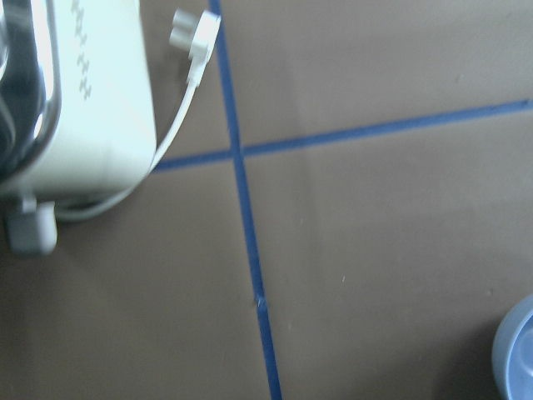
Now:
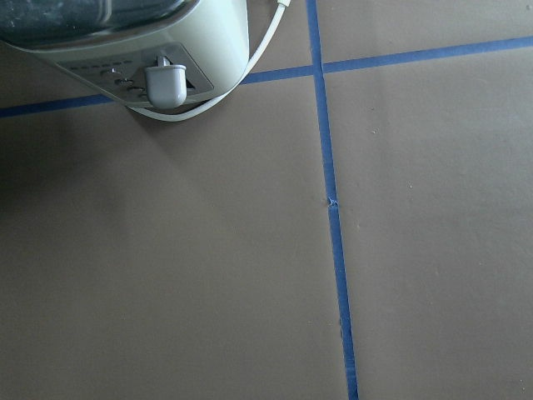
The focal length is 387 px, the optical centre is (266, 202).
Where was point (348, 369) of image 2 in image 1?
out of view
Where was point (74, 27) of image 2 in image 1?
out of view
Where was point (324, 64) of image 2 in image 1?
[243, 147]
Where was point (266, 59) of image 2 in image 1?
[179, 142]
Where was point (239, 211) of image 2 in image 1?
[156, 316]
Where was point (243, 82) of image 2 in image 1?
[154, 171]
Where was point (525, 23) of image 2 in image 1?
[454, 98]
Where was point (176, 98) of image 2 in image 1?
[42, 246]
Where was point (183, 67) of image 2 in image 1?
[50, 206]
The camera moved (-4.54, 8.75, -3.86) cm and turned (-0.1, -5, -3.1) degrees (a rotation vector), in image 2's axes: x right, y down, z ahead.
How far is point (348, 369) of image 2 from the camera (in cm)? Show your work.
Same point in image 1: out of view, so can't triangulate
Estimated depth ≈ 38.3 cm
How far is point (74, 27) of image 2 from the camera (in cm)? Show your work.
Same point in image 1: out of view, so can't triangulate
Estimated depth ≈ 22.2 cm
